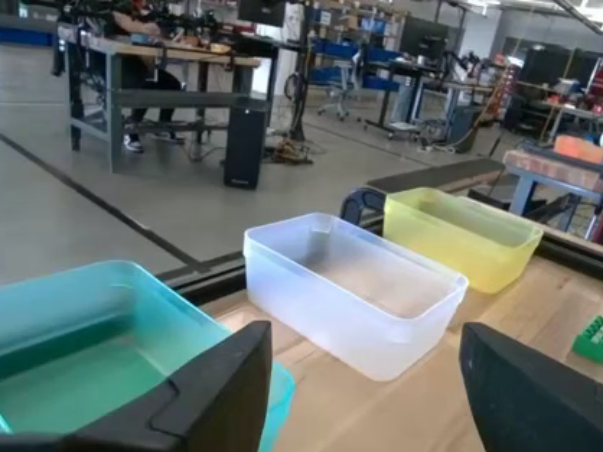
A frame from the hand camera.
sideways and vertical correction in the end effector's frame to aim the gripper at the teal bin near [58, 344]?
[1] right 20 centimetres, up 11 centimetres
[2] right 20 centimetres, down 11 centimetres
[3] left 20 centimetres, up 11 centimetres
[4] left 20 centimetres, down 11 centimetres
4
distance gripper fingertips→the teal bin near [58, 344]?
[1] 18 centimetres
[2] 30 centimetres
2
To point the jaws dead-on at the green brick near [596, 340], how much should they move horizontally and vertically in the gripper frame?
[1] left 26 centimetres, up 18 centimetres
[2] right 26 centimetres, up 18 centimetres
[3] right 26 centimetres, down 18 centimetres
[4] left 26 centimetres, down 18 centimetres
3
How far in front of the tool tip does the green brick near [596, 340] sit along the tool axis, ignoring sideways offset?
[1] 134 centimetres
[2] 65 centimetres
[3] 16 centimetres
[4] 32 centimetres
4
